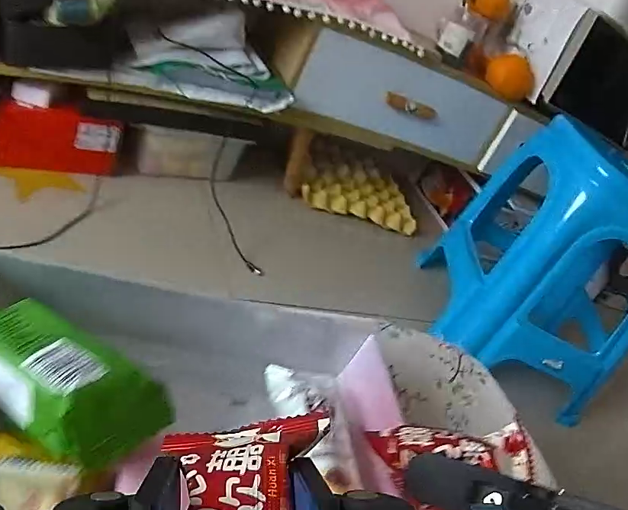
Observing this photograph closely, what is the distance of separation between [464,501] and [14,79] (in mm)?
961

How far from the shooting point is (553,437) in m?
0.969

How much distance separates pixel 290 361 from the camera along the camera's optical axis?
1.114 feet

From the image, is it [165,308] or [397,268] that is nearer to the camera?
[165,308]

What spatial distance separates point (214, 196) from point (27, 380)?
34.51 inches

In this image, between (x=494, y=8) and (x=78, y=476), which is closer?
(x=78, y=476)

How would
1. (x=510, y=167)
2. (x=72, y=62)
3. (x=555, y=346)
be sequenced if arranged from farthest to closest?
(x=510, y=167) > (x=555, y=346) > (x=72, y=62)

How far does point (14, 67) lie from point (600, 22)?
1.103 metres

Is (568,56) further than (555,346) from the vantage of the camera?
Yes

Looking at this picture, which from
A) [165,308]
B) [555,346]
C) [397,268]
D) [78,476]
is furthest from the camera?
[397,268]

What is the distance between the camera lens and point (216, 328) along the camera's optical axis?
1.032 ft

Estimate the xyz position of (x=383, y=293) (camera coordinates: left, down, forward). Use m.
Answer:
(-0.130, 0.071, 1.059)

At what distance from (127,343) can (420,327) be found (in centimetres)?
79.3

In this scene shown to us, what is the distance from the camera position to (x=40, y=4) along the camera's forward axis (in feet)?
2.336

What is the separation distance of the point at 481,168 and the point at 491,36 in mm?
293

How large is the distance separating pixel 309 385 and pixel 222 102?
0.693m

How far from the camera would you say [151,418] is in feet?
0.737

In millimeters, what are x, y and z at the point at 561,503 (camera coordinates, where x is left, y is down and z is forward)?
(-67, 61, 128)

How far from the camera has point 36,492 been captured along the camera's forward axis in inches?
7.09

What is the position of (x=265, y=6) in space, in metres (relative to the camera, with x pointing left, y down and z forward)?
(0.065, -0.407, 0.863)

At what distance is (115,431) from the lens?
0.209 meters

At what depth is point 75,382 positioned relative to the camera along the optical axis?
0.665 feet

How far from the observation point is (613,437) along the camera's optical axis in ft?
3.507
